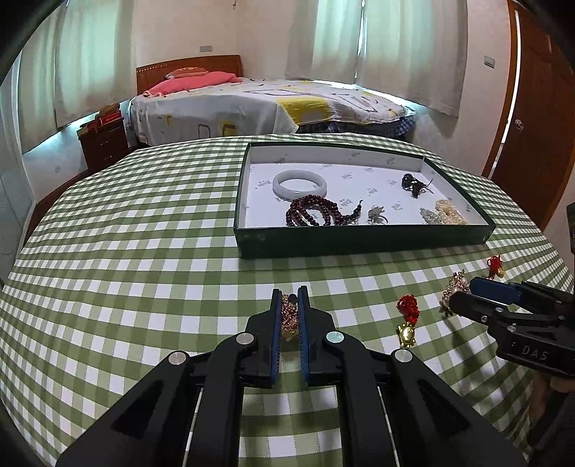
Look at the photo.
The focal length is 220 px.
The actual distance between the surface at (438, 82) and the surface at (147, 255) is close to 187.2 cm.
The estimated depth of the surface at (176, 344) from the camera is 12.7 cm.
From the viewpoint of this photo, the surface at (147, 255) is 18.4 cm away.
